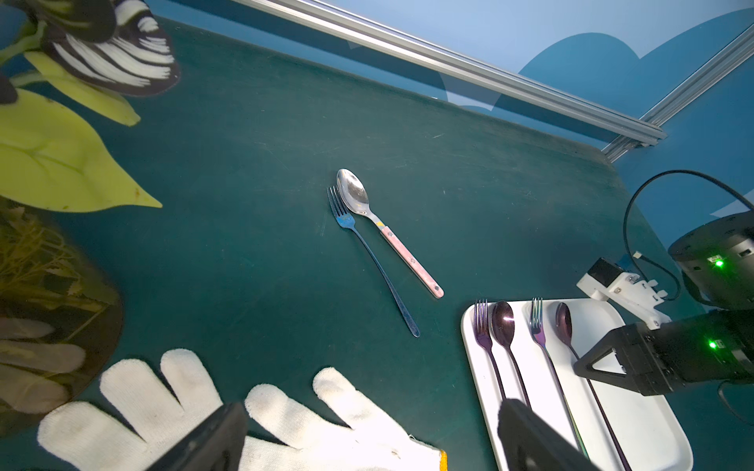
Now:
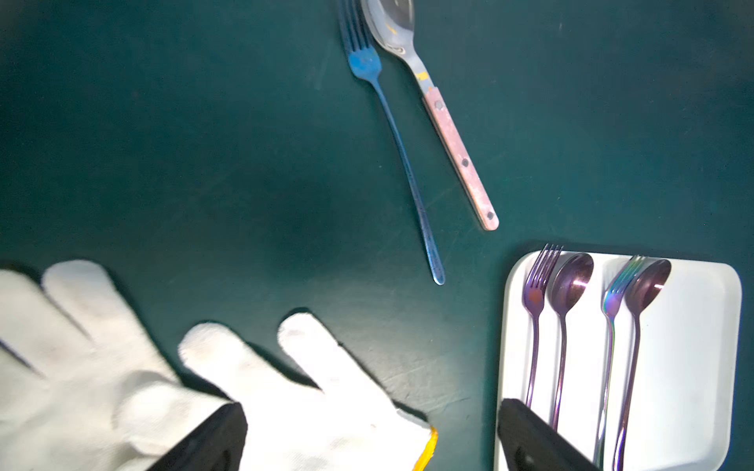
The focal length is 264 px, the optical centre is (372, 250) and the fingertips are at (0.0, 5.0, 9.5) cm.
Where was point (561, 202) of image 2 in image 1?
[477, 275]
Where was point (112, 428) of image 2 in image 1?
out of view
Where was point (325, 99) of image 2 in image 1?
[326, 240]
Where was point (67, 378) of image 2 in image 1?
[161, 440]
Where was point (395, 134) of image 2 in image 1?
[369, 251]
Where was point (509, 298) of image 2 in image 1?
[467, 340]
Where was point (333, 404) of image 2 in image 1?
[362, 438]
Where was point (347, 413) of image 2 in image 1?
[373, 445]
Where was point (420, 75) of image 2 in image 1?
[377, 222]
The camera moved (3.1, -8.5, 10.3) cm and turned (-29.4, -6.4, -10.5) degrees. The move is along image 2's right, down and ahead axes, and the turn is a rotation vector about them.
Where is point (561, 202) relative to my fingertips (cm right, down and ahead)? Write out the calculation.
Same point in image 1: (477, 275)
Lens distortion: small, but non-square pixels can throw off triangulation
Estimated depth ≈ 25.0 cm
Right of the camera ≈ 17.9 cm
Down from the camera ≈ -4.3 cm
Offset = (right, down, depth) - fingertips = (17.9, -4.3, 25.0) - (0.0, 5.0, 9.5) = (17.9, -9.3, 15.5) cm
Between the fingers? no
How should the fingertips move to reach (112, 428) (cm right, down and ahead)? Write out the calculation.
Same point in image 1: out of view, so can't triangulate
Estimated depth ≈ 16.0 cm
Right of the camera ≈ -15.9 cm
Down from the camera ≈ 10.1 cm
Offset = (right, down, depth) - fingertips = (-15.9, 10.1, 16.0) - (0.0, 5.0, 9.5) = (-15.9, 5.1, 6.5) cm
Between the fingers? no
